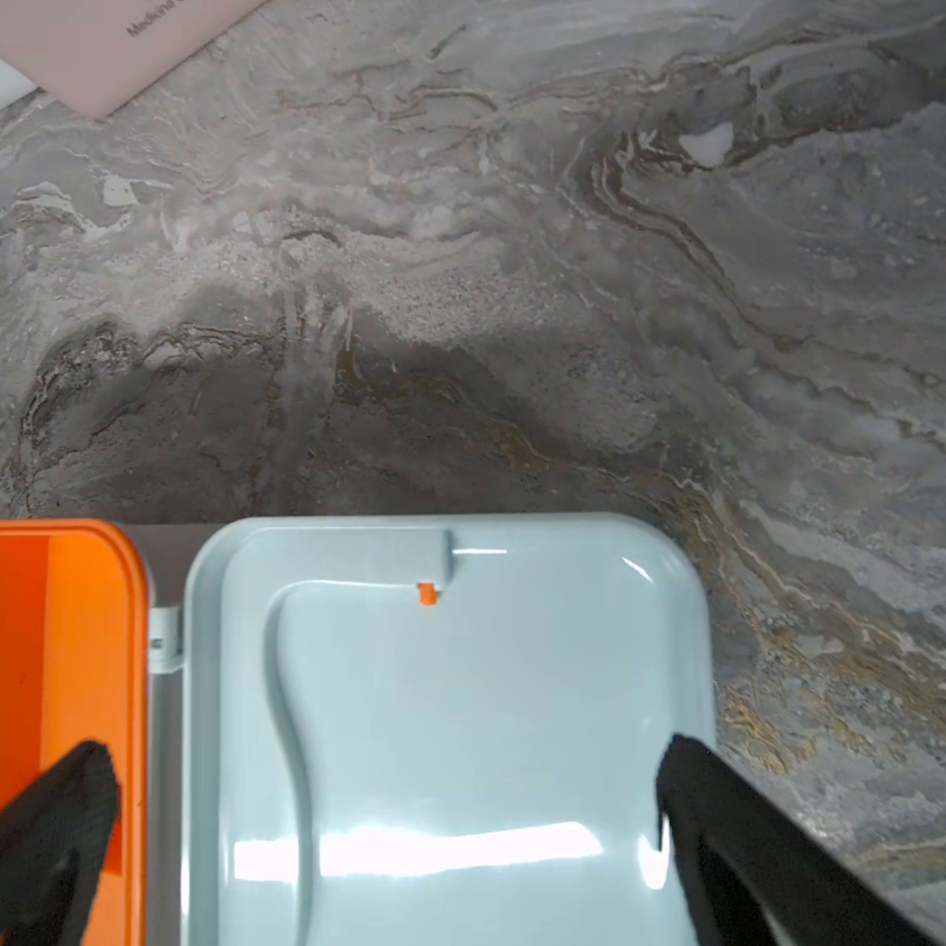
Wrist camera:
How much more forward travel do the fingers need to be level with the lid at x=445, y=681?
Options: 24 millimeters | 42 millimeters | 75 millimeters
75 millimeters
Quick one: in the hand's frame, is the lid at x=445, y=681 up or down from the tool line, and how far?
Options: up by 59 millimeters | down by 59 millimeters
down by 59 millimeters
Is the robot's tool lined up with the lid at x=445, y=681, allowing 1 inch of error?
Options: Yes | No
No
